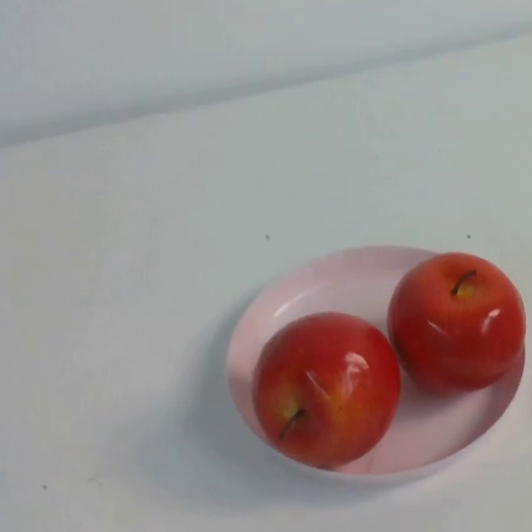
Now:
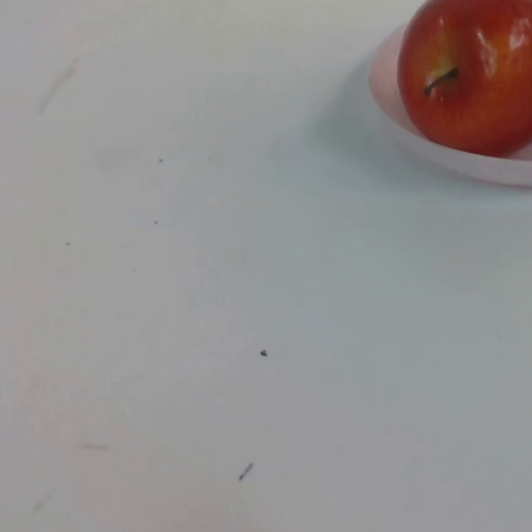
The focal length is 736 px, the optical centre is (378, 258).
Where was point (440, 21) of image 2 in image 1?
[283, 374]
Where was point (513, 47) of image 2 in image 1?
[345, 396]
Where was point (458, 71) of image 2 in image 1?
[304, 411]
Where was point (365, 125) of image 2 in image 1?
[229, 410]
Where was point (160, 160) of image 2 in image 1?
[40, 484]
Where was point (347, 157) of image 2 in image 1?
[217, 454]
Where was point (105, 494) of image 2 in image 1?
out of view
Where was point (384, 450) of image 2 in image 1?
out of view
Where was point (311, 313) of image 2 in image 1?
out of view
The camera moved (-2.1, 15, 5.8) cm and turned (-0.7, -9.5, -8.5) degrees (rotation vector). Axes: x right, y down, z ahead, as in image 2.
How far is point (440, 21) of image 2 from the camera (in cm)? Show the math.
Match in image 1: (283, 374)
Lens distortion: small
Without the rotation = (283, 374) rotated by (0.7, 9.5, 8.5) degrees = (390, 358)
Shift in y = 358 - 21 = 337 px
Pixels from centre = 358 - 258 = 100 px
Depth = (focal length * move down - pixels from centre * move ahead) / shift = (736 * 15 - 100 * 5.8) / 337 = (11040 - 580) / 337 = 10460 / 337 = 31.0 cm
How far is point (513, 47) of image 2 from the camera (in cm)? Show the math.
Match in image 1: (345, 396)
Lens distortion: small
Without the rotation = (345, 396) rotated by (0.7, 9.5, 8.5) degrees = (447, 390)
Shift in y = 390 - 47 = 343 px
Pixels from centre = 390 - 258 = 132 px
Depth = (focal length * move down - pixels from centre * move ahead) / shift = (736 * 15 - 132 * 5.8) / 343 = (11040 - 765.6) / 343 = 10274.4 / 343 = 30.0 cm
